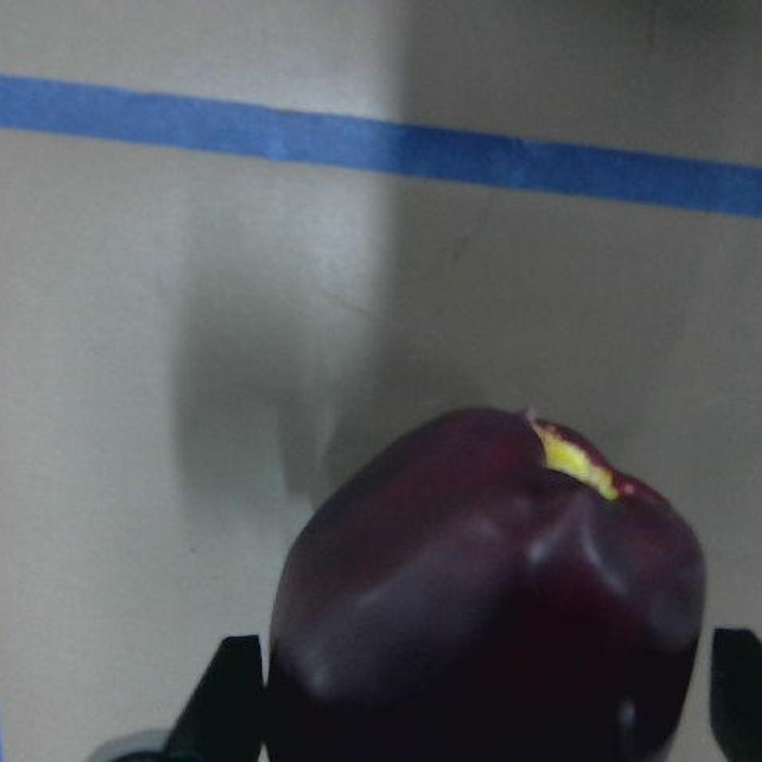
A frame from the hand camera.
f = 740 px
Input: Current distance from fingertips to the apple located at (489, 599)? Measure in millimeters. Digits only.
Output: 40
